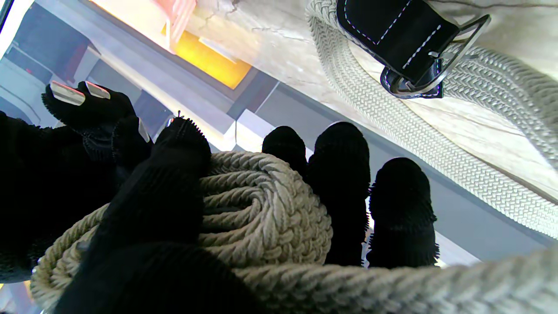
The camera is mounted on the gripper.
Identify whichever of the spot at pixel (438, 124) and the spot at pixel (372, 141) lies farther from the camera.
spot at pixel (372, 141)
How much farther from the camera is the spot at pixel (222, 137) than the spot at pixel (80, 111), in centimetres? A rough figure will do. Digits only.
37
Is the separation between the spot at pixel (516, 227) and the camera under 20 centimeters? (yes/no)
no
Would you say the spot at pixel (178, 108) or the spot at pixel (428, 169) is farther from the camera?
spot at pixel (178, 108)
